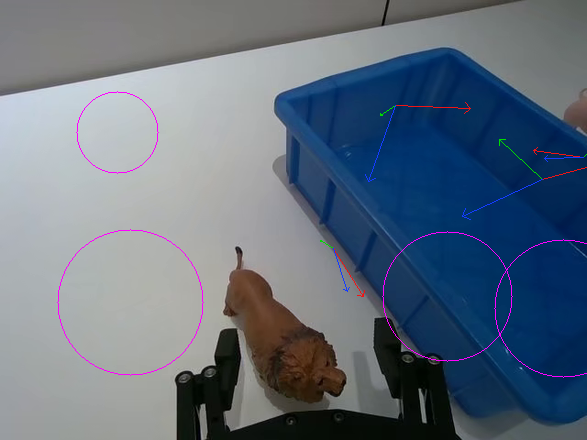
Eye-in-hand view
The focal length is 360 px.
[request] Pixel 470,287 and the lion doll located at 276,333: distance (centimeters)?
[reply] 14.4
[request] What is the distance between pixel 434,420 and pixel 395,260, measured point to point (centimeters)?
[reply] 7.9
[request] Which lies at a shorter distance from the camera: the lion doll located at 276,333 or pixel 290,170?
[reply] lion doll located at 276,333
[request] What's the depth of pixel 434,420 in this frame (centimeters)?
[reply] 13.4
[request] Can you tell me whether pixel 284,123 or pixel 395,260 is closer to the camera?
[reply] pixel 395,260
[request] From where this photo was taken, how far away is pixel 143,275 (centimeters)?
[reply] 23.0
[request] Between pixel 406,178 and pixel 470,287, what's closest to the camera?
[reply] pixel 470,287
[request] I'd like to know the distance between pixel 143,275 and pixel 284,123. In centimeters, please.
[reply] 13.2
